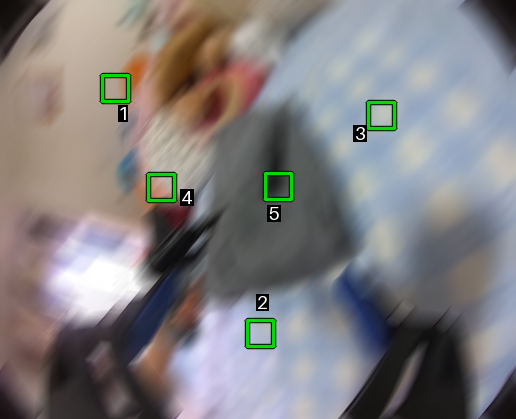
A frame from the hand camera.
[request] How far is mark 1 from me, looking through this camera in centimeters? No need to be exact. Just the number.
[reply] 80
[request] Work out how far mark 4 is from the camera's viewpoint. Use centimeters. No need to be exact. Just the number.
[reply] 85
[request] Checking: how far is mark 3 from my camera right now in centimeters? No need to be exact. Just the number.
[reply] 14
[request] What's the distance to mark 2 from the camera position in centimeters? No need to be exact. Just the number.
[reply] 23
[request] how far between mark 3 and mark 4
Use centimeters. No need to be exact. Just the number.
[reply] 91
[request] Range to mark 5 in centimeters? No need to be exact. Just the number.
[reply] 22
